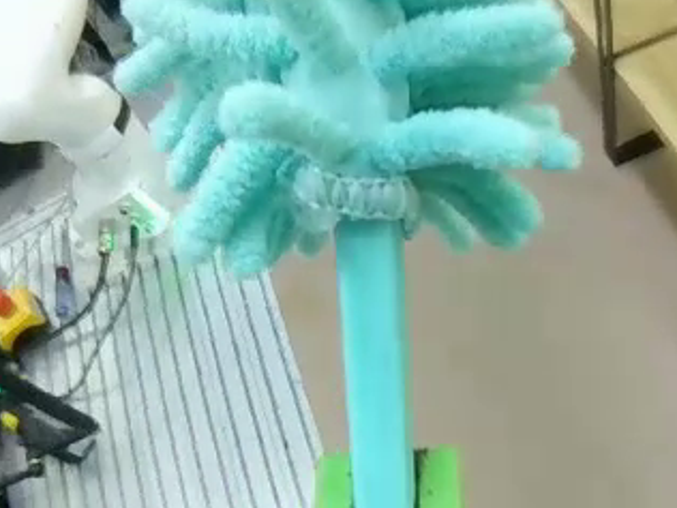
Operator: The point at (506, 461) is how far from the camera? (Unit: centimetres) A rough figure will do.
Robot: 70 cm
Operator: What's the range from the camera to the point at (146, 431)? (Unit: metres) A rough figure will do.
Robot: 1.01 m
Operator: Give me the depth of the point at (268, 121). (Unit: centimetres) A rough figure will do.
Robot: 11 cm
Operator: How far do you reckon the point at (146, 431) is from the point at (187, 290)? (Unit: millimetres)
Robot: 212 mm
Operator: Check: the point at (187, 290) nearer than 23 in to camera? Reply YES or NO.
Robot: NO
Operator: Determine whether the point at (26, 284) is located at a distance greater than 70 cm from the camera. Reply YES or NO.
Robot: YES
